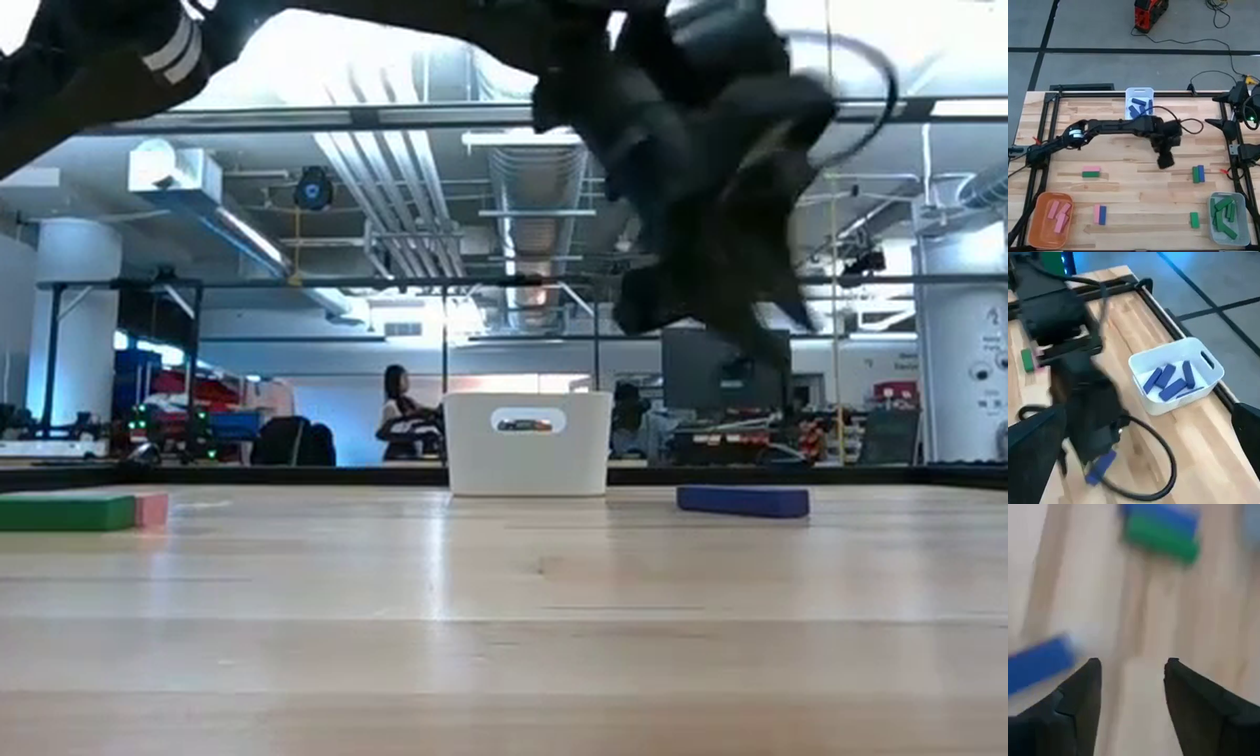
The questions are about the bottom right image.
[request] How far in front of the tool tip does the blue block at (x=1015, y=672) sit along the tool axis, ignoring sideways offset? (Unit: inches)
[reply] 1.9
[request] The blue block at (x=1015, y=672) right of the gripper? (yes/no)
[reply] No
